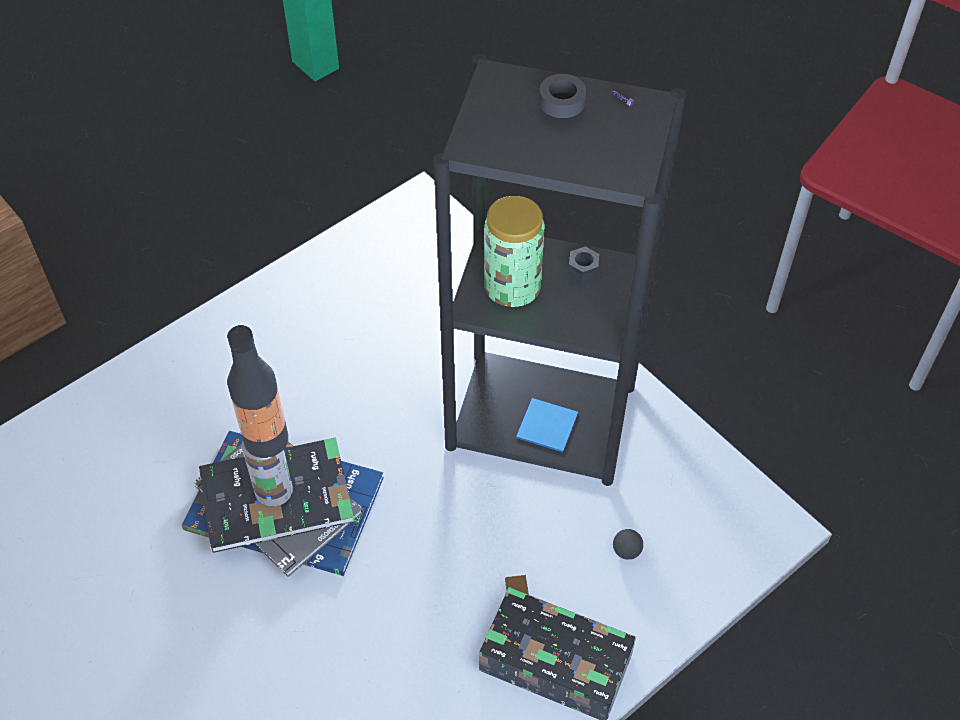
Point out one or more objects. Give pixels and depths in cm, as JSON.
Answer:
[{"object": "tile", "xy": [547, 425], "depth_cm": 189.6}]

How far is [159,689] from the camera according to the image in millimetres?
1681

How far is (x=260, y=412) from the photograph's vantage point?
1599 mm

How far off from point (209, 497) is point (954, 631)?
162.4cm

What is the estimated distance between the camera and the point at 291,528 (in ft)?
5.82

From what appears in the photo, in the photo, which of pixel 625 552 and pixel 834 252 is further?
pixel 834 252

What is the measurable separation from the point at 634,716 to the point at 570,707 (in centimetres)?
90.7

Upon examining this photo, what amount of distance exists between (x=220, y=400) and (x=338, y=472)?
0.25 meters

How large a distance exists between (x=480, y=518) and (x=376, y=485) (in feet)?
0.52

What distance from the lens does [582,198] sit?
332.3 cm

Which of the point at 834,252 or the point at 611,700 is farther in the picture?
the point at 834,252

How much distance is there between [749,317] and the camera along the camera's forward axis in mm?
3095

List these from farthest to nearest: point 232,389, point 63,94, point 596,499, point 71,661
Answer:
1. point 63,94
2. point 596,499
3. point 71,661
4. point 232,389

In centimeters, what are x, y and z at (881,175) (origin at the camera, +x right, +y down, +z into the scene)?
(86.1, -39.6, 273.9)

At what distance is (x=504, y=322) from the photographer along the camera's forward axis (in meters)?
1.65

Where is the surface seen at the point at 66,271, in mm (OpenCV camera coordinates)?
(-1029, -220, 3178)

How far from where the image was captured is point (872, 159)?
2.77 m

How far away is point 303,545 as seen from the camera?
5.822 feet
